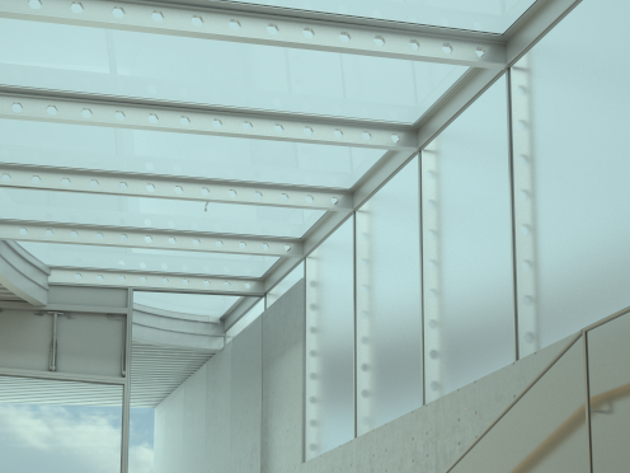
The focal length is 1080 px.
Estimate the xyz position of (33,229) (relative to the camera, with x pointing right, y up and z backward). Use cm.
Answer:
(-334, 7, -1297)

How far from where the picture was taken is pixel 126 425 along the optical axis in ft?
46.6

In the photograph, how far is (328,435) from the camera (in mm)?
12422

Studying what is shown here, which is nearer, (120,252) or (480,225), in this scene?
(480,225)

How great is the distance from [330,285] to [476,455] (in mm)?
7335

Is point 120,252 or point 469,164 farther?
point 120,252

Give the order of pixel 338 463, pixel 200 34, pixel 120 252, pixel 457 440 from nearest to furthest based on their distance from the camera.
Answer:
1. pixel 200 34
2. pixel 457 440
3. pixel 338 463
4. pixel 120 252

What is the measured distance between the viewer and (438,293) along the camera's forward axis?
10164 mm

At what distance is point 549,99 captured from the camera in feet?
28.9

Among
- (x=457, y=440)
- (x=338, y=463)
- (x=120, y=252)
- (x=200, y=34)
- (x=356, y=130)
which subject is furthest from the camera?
(x=120, y=252)

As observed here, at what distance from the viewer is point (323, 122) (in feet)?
35.4

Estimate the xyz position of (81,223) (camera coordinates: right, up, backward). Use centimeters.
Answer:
(-278, 14, -1308)

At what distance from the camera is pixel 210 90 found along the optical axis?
33.1 ft

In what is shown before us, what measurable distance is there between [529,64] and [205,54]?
8.64 ft

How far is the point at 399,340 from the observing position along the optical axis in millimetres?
10863

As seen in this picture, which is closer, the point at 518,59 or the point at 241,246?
the point at 518,59

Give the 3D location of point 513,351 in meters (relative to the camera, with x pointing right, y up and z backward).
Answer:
(1.58, -0.92, -8.68)

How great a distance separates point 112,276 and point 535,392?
10360 mm

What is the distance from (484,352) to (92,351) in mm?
6954

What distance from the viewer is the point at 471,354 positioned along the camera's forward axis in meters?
9.37

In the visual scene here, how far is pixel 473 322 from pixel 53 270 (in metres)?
7.15

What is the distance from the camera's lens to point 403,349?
10.7 m

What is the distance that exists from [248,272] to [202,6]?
274 inches
